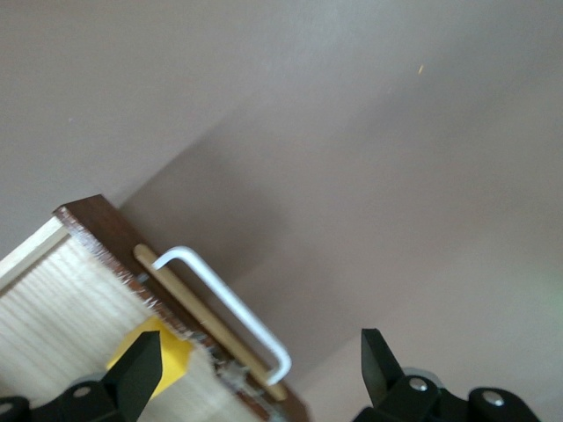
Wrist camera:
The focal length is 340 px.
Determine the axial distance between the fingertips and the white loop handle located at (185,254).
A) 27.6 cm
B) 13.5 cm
B)
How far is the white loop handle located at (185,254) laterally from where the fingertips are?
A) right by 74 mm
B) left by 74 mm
B)
